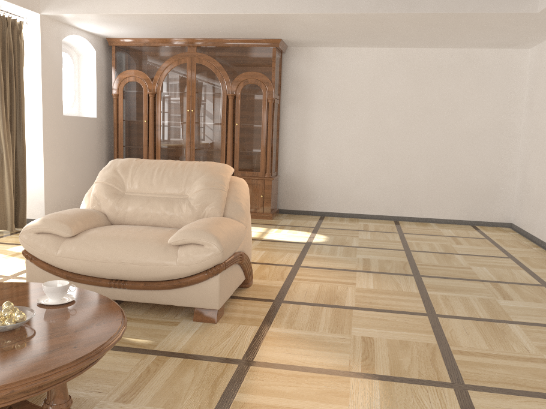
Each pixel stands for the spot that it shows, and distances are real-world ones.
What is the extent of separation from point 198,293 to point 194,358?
1.81 feet

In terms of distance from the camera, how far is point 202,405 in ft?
7.12

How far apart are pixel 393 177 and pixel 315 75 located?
176cm

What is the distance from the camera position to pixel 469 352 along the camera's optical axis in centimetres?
283

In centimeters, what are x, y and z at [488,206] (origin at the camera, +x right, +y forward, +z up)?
(286, 710, -3)

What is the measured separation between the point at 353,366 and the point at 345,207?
4.92 m

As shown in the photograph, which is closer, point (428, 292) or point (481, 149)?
point (428, 292)

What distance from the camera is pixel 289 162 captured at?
7.47m

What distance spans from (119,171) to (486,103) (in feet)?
16.8

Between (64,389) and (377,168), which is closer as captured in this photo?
(64,389)

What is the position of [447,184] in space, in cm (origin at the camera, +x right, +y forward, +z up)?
(234, 715, 27)

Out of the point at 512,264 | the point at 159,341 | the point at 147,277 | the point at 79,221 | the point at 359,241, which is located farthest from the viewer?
the point at 359,241

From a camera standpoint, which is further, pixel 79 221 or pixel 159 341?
pixel 79 221

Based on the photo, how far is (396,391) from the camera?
2357 millimetres

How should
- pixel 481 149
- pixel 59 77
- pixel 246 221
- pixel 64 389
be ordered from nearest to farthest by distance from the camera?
1. pixel 64 389
2. pixel 246 221
3. pixel 59 77
4. pixel 481 149

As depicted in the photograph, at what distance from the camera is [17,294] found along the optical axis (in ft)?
7.43

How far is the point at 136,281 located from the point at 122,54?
15.8 ft

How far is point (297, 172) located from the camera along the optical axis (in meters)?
7.47

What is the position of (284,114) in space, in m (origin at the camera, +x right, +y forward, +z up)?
(0.15, 7.41, 1.25)

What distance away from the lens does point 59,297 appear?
2.18 metres

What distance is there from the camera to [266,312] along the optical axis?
3.35m

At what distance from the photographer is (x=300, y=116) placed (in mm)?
7371

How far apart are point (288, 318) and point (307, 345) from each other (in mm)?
413
